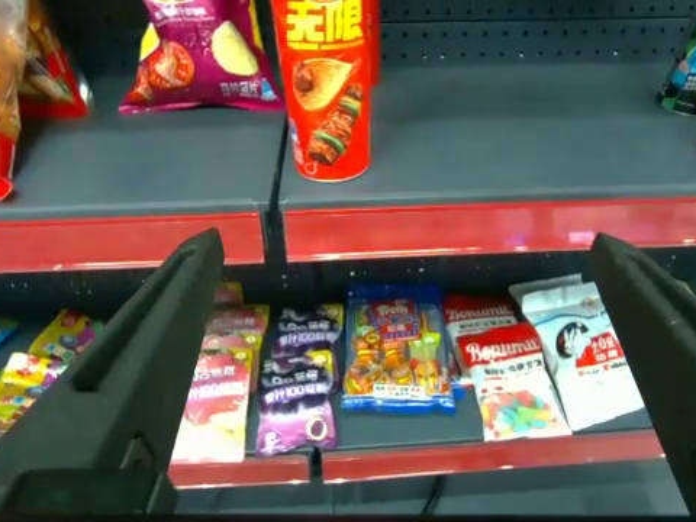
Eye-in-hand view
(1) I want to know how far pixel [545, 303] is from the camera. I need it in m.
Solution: 0.732 metres
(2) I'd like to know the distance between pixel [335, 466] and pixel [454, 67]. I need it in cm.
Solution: 53.7 centimetres
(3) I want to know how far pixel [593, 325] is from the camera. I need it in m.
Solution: 0.706 metres
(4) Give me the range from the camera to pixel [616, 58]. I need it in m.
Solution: 0.576 metres
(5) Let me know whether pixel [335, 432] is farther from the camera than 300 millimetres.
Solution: yes
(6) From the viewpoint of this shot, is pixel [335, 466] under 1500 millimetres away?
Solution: yes
